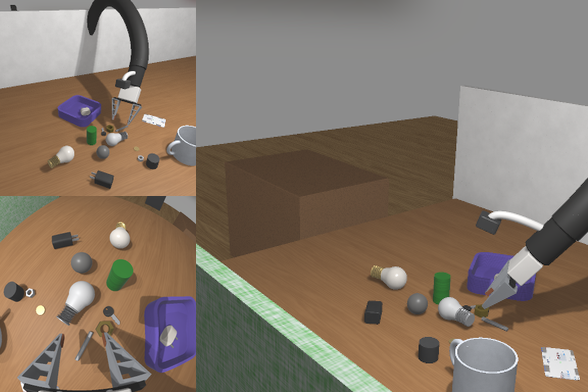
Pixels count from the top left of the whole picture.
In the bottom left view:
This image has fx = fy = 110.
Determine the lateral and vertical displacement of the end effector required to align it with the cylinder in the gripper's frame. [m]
right 0.05, then up 0.07
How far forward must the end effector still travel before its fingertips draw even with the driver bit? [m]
0.02
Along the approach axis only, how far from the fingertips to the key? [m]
0.05
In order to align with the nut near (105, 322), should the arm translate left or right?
right
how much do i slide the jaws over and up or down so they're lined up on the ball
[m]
left 0.00, then up 0.08
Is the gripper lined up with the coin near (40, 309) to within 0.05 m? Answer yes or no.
no
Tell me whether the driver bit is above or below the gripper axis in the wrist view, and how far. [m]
down 0.04
